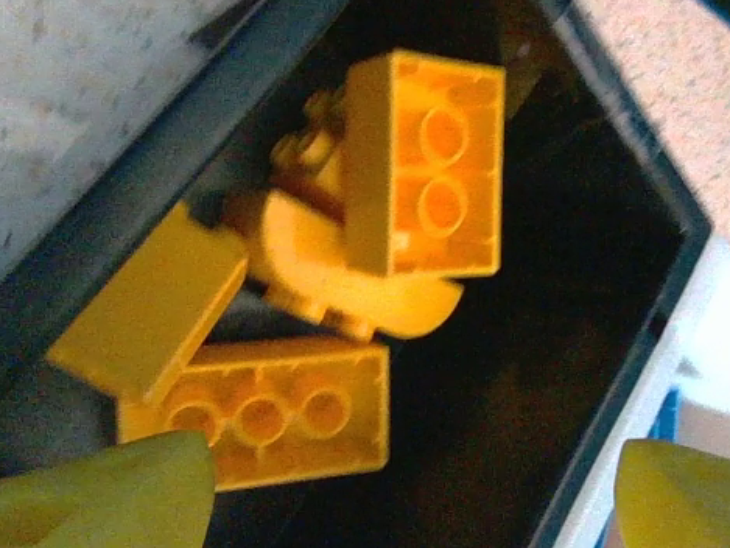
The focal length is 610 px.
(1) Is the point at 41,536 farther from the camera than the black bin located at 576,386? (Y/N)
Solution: N
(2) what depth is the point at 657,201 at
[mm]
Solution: 146
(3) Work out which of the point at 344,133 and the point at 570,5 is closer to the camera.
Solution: point at 570,5
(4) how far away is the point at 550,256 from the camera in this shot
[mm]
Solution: 178
